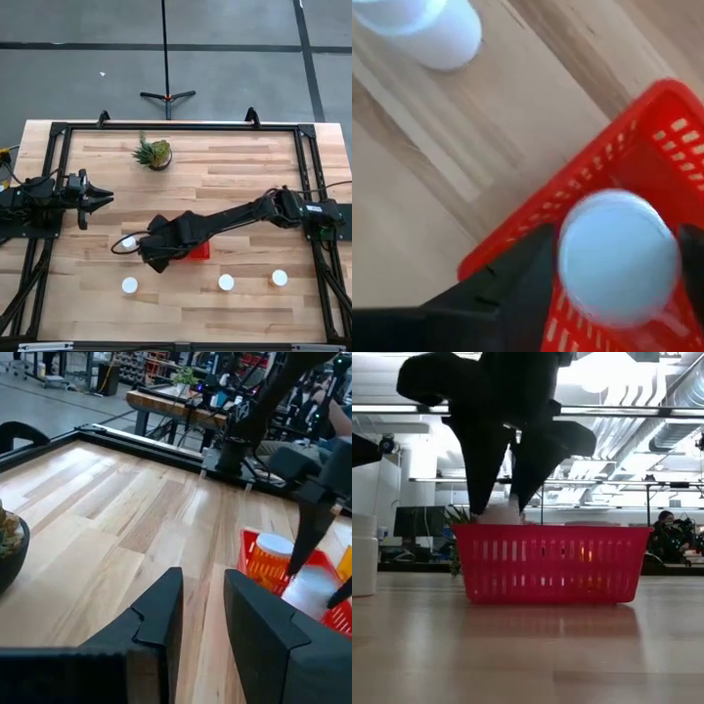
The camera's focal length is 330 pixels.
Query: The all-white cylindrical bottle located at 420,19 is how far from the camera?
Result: 14 cm.
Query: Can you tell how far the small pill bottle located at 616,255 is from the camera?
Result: 10 cm.
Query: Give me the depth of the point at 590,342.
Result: 16 cm.
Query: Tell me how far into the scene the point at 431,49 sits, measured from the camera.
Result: 16 cm.
